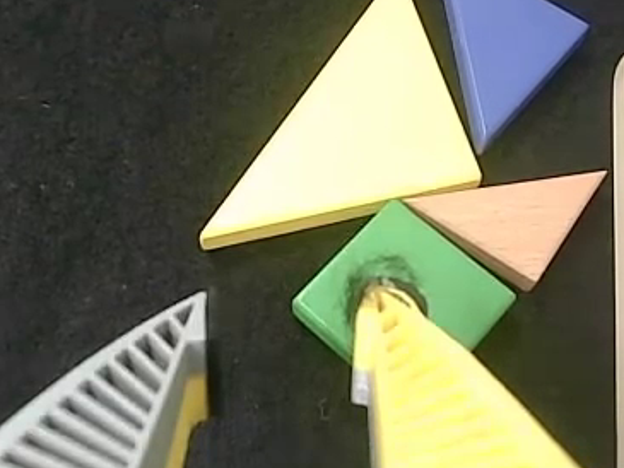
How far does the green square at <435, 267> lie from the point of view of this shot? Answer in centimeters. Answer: 17.3
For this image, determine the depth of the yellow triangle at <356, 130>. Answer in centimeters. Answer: 18.9
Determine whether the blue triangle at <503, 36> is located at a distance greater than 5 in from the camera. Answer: yes
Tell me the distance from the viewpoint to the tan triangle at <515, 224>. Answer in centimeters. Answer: 18.1
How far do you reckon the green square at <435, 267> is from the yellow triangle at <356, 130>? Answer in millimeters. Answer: 39
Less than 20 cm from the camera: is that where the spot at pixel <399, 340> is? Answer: yes
